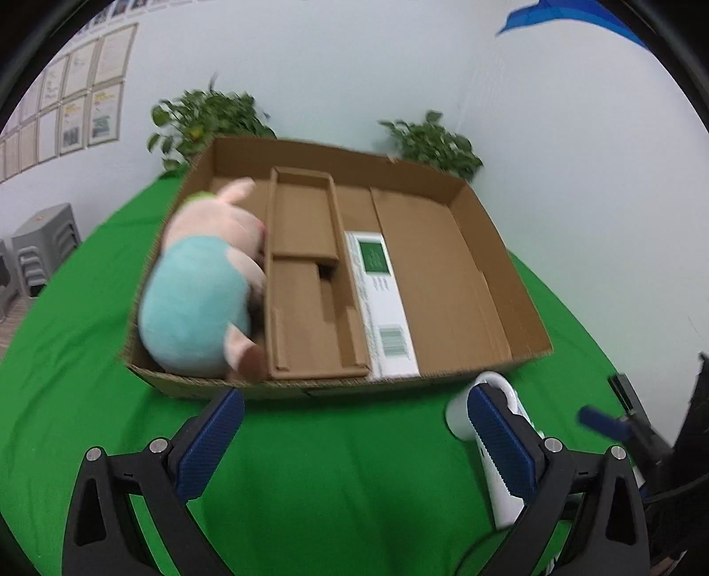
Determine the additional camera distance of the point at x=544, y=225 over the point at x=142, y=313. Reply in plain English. Something like 52.5 cm.
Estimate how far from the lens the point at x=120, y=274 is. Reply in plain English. Looks like 31.7 cm.
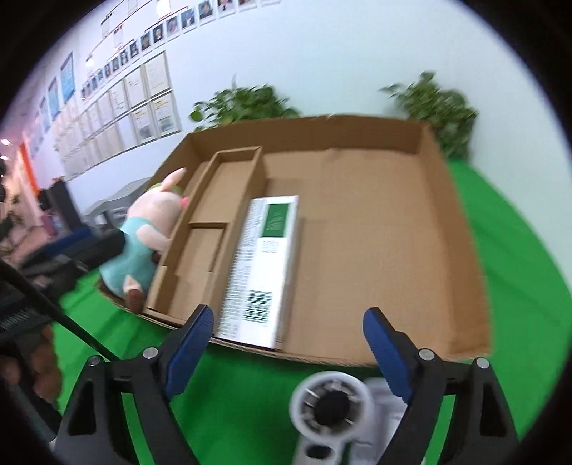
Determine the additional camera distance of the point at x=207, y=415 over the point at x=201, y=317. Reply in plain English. Something like 7.2 cm.
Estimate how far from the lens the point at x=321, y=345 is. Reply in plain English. Looks like 20.3 cm.
